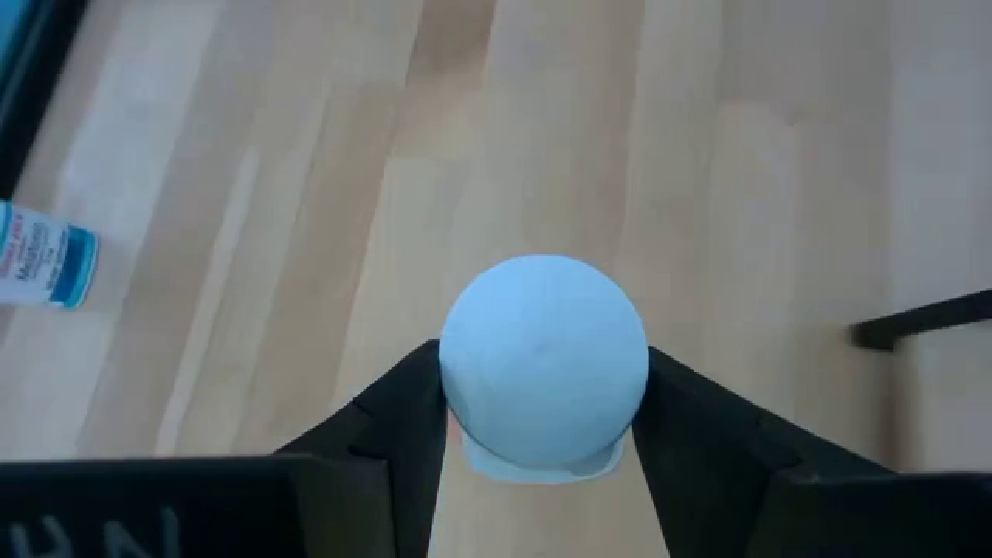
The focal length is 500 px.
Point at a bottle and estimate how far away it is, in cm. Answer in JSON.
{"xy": [50, 248], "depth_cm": 27.6}
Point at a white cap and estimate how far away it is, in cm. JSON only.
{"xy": [543, 335], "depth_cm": 9.1}
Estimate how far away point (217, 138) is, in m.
0.317
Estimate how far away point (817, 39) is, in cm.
29.5
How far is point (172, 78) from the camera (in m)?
0.331
